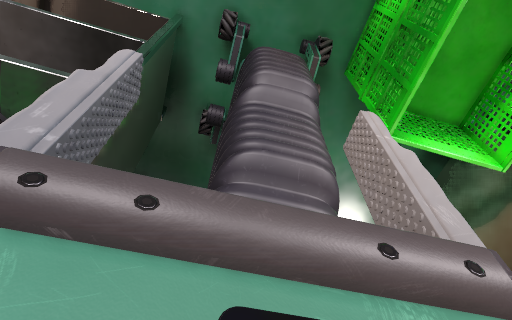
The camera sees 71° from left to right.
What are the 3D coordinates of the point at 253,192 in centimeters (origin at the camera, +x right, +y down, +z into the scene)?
(-0.5, 6.8, 74.6)

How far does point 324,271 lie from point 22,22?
1288 millimetres

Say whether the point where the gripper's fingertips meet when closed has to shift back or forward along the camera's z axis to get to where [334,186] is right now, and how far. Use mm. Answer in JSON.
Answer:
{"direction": "forward", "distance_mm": 615}

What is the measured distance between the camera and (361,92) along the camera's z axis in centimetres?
137.2

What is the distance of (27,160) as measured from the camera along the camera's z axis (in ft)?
0.227

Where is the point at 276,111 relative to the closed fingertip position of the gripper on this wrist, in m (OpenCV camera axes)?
(0.058, -0.102, 0.776)

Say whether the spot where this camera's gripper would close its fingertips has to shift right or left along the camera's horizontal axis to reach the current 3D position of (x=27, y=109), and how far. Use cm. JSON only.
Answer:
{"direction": "left", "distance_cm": 6.3}

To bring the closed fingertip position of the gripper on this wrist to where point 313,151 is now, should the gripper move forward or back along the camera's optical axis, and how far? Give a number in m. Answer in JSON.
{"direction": "forward", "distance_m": 0.631}

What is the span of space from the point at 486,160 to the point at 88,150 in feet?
4.377

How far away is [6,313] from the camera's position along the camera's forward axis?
1.73 inches

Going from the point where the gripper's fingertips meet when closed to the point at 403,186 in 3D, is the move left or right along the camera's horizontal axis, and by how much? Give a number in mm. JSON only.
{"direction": "right", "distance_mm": 56}

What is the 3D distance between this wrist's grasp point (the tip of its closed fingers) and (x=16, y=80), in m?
0.777

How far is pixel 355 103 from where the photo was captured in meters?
1.717

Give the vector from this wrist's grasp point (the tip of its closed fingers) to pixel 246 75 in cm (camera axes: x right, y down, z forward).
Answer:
(-2.5, -22.3, 87.9)

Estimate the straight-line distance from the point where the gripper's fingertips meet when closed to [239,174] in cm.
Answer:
58.5

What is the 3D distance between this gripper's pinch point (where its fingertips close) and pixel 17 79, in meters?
0.775

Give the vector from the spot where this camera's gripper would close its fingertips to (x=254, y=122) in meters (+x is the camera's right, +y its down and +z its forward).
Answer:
(-0.001, -0.063, 0.689)

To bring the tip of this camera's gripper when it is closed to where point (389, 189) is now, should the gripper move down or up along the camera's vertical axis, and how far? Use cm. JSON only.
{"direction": "down", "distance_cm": 4.0}

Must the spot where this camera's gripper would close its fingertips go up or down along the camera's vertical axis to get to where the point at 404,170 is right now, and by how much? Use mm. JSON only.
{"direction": "down", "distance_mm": 33}

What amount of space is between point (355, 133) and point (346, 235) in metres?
0.116
